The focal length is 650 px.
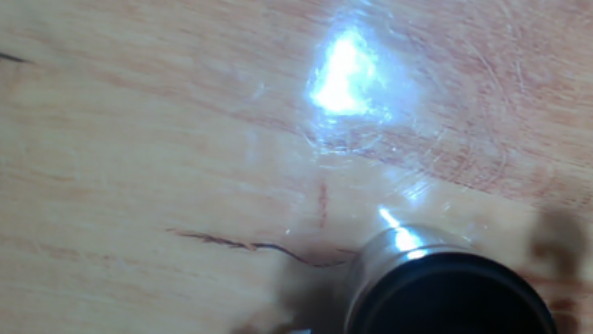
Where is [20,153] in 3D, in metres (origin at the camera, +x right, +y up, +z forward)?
(-0.128, 0.006, 0.314)

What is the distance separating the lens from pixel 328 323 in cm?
30.5

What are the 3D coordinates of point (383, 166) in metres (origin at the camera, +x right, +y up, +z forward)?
(0.041, 0.000, 0.303)

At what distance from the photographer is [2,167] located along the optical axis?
31.5cm

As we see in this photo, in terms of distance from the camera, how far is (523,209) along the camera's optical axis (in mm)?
298

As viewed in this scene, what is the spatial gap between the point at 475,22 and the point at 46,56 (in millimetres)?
200

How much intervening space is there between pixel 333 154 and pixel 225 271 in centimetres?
7.5

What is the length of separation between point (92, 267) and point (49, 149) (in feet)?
0.192

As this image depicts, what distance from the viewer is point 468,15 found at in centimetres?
30.0

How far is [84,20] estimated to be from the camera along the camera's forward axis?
31.2 centimetres

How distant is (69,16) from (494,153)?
0.208 m

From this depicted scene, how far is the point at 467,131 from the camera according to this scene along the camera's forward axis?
300 millimetres

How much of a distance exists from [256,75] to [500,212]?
0.131m

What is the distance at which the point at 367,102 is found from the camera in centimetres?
30.3

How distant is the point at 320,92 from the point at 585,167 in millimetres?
128

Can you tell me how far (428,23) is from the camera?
0.301 metres

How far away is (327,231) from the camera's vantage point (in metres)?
0.305

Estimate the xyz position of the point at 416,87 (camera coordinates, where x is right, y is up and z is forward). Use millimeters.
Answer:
(56, 37, 302)
